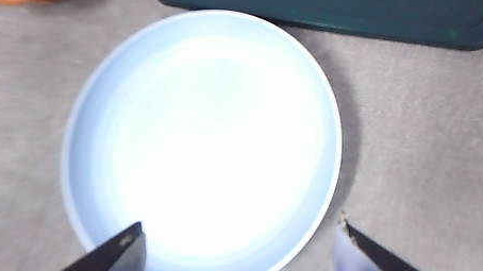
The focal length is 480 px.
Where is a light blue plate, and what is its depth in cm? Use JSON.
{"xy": [200, 150], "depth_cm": 34.4}
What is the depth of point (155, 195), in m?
0.35
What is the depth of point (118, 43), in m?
0.39
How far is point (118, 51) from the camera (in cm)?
35.7
